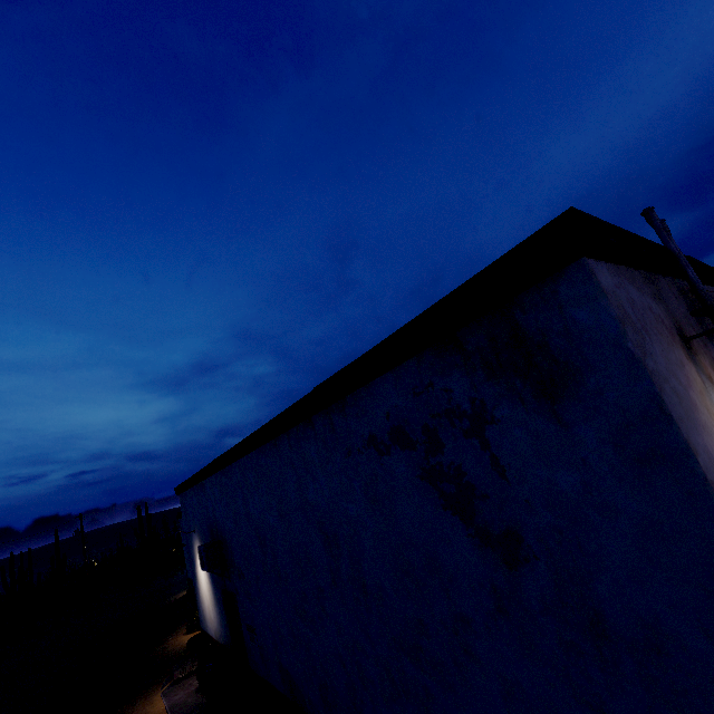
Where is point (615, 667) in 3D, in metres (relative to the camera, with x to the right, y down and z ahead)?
(1.51, 1.81, 2.08)

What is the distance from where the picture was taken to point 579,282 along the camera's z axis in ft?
6.79

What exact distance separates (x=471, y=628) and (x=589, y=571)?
125 cm

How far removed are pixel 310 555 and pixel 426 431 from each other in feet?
10.1

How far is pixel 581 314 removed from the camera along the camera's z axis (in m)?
2.07

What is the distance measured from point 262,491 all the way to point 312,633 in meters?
2.17

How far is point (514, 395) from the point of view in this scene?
2.43 meters

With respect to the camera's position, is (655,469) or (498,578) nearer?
(655,469)

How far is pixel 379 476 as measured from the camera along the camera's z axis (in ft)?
11.9

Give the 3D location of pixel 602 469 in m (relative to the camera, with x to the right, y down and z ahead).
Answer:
(1.41, 0.64, 2.05)

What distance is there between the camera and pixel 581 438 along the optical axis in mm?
2125

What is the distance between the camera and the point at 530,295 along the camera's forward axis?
2295mm

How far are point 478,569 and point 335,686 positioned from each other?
3.52 metres

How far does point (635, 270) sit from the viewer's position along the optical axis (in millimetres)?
2605

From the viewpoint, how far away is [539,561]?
7.84 feet

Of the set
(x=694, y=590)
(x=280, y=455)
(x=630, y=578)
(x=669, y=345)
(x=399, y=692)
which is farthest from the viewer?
(x=280, y=455)

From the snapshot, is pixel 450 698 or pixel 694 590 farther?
pixel 450 698

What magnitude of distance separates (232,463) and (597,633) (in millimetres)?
6539

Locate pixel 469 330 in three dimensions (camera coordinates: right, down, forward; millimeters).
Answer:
(839, -196, 2672)

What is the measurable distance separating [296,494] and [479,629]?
9.76ft

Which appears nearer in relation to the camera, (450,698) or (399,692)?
(450,698)

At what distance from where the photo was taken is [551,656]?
7.80 feet

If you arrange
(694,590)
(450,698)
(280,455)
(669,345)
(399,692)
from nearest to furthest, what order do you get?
(694,590)
(669,345)
(450,698)
(399,692)
(280,455)
